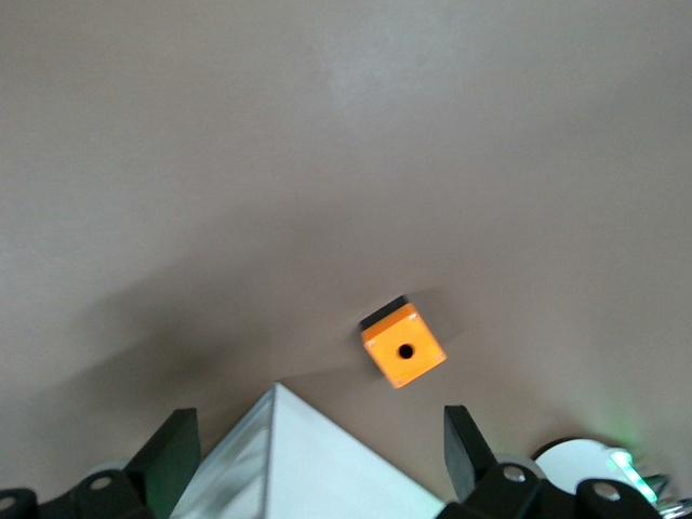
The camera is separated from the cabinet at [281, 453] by forty-four centimetres.
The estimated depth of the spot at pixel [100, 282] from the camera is fifty-one centimetres.
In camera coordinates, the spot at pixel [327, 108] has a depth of forty-eight centimetres.
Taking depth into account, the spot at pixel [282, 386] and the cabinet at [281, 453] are fourteen centimetres apart.
